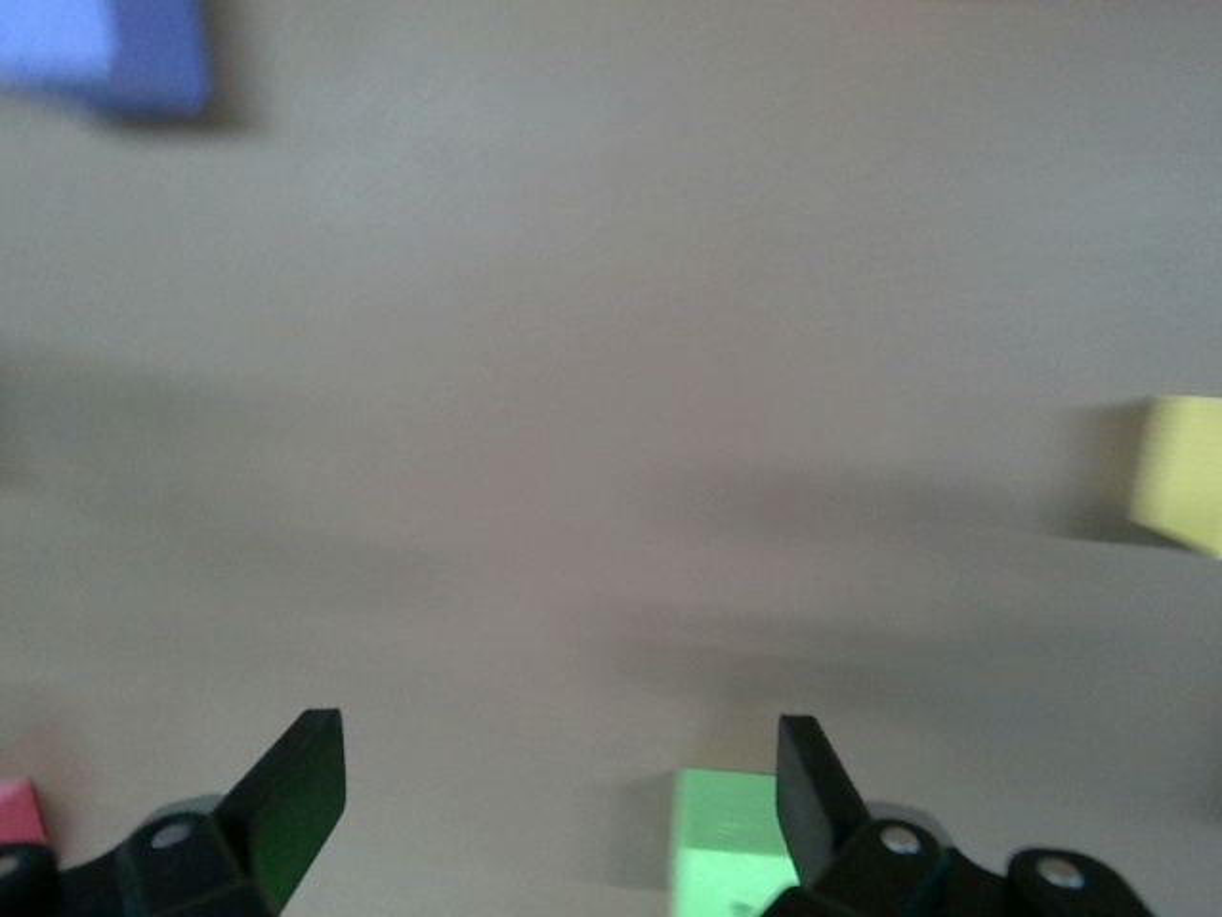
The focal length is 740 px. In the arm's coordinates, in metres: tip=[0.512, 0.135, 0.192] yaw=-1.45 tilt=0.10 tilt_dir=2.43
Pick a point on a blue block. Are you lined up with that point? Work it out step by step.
Blue block: pixel (128, 58)
Going straight down, the gripper lands at: (621, 506)
Gap right in the picture: about -0.187 m
Gap up in the picture: about 0.194 m
Picture right, in the arm's axes = (cos(yaw), sin(yaw)) = (cos(-1.45), sin(-1.45)) = (0.121, -0.993)
Picture up, in the arm's axes = (-sin(yaw), cos(yaw)) = (0.993, 0.121)
Move = gap right * picture right + gap up * picture up = -0.187 * (0.121, -0.993) + 0.194 * (0.993, 0.121) = (0.170, 0.209) m
Target = tip + move = (0.512, 0.135) + (0.170, 0.209) = (0.682, 0.344) m
Distance to move = sqrt(0.170^2 + 0.209^2) = 0.269 m
Lined up (within 0.02 m)? 0.269 >= 0.02, so no
